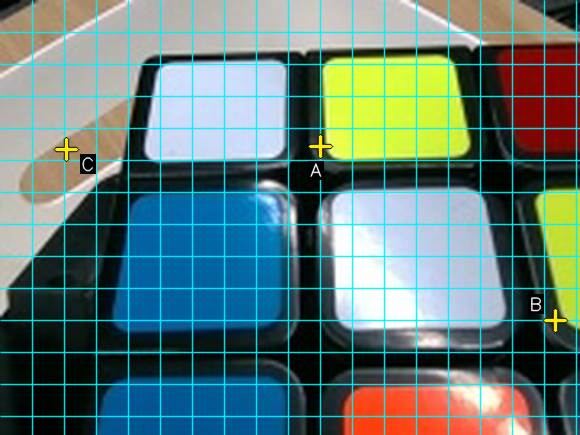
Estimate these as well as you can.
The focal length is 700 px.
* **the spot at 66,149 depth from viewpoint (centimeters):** 41.8
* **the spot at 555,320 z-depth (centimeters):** 6.7
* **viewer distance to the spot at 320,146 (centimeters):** 8.1
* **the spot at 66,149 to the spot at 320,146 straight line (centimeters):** 36.5
